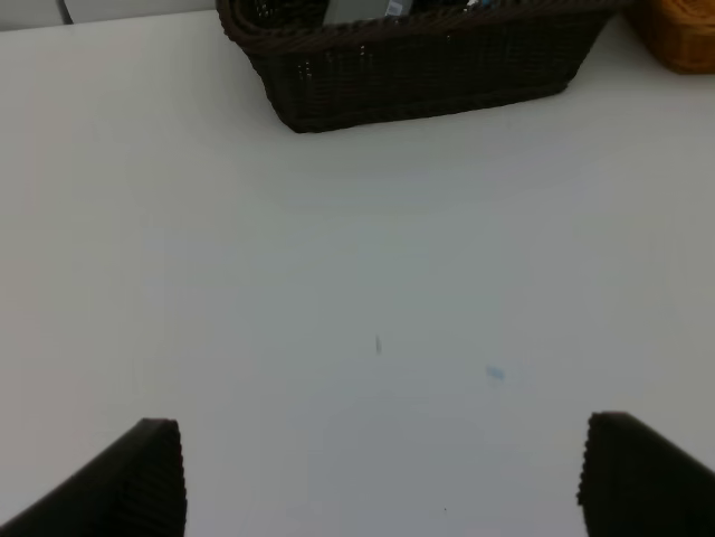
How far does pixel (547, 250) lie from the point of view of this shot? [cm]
49.1 cm
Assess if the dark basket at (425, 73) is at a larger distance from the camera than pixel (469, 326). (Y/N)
Y
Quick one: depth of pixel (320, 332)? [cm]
44.7 cm
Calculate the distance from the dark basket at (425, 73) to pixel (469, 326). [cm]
20.2 cm
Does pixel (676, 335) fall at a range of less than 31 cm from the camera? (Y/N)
N
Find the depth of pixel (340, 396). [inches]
16.4 in
